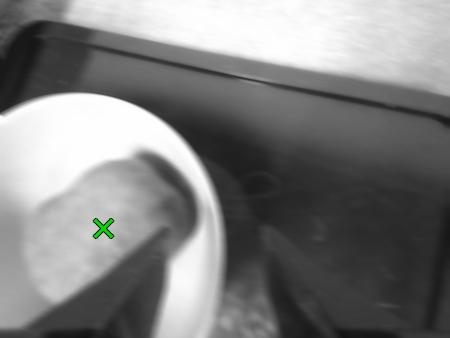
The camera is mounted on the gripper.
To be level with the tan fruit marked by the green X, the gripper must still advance 11mm.
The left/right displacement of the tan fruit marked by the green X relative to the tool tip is 45mm to the left.
